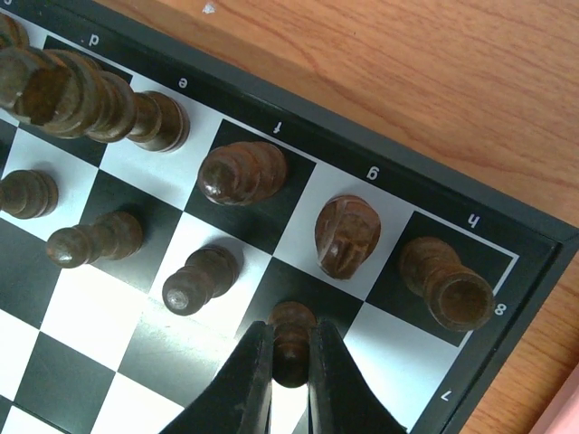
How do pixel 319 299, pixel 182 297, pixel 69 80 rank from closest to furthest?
1. pixel 69 80
2. pixel 182 297
3. pixel 319 299

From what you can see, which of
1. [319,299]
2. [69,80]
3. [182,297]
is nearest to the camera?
[69,80]

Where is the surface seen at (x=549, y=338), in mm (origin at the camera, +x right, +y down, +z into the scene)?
(88, 41, 119)

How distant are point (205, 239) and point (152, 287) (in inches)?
1.00

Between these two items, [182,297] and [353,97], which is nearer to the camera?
[182,297]

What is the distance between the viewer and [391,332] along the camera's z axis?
0.356 ft

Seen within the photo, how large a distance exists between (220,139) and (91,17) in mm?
55

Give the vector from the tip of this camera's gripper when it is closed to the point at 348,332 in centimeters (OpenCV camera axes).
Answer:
(1.7, 0.2, 1.5)

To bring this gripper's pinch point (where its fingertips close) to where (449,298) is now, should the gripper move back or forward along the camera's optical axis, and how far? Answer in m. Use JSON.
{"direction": "back", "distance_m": 0.020}

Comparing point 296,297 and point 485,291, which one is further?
point 296,297

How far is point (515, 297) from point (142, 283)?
11.6cm

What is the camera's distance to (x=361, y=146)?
4.03 inches

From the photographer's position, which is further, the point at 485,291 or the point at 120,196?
the point at 120,196

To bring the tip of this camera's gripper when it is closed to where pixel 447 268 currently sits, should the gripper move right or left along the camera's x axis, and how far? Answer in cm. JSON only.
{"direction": "right", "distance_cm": 3.4}

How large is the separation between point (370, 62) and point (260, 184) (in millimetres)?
66

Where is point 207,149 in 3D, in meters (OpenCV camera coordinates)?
(-0.025, -0.020, 0.109)

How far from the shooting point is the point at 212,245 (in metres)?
0.11

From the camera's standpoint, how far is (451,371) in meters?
0.11

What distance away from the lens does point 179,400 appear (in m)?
0.12

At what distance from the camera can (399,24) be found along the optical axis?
0.11 metres

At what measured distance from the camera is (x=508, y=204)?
0.10 m

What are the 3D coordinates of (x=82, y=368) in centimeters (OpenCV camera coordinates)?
(-7.3, 5.4, 12.4)

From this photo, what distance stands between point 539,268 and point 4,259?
0.569 ft

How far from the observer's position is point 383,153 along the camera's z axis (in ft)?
0.34

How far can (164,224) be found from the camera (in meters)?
0.11

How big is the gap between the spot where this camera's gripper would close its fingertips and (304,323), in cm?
0.7

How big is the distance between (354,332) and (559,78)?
10.1 cm
